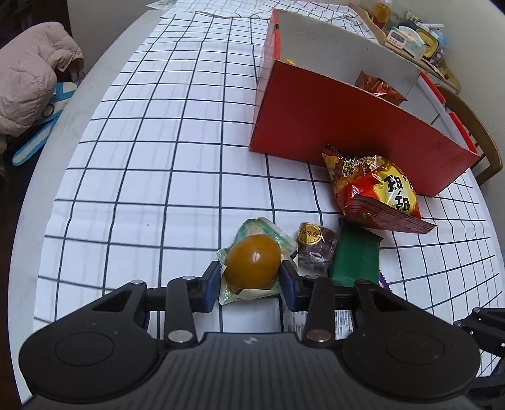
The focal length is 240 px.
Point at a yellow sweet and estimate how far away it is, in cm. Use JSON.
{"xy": [253, 261], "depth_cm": 14.0}
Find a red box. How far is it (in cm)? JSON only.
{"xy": [309, 104], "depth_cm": 18.1}
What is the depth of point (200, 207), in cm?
20.5
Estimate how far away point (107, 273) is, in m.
0.162
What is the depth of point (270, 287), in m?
0.144
